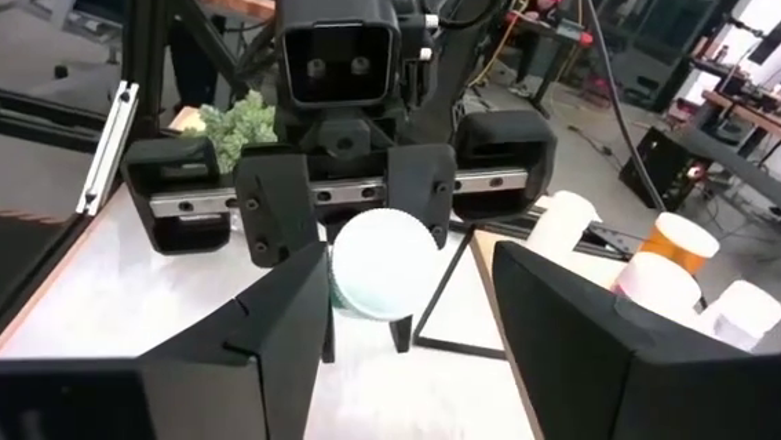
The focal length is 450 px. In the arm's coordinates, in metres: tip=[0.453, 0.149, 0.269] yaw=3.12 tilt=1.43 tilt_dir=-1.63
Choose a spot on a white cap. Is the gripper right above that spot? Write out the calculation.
White cap: pixel (382, 264)
Spot straight below the gripper: (423, 265)
Offset right in the picture ≈ -0.011 m
Offset up in the picture ≈ -0.004 m
Picture right, in the arm's axes = (cos(yaw), sin(yaw)) = (cos(3.12), sin(3.12)) = (-1.000, 0.022)
Picture up, in the arm's axes = (-sin(yaw), cos(yaw)) = (-0.022, -1.000)
Move = offset right · picture right + offset up · picture up = -0.011 · (-1.000, 0.022) + (-0.004) · (-0.022, -1.000) = (0.011, 0.004) m
Goal = tip + move = (0.453, 0.149) + (0.011, 0.004) = (0.464, 0.153) m
Distance to move = √(0.011² + 0.004²) = 0.012 m
Lined up (within 0.02 m)? 0.012 < 0.02, so yes
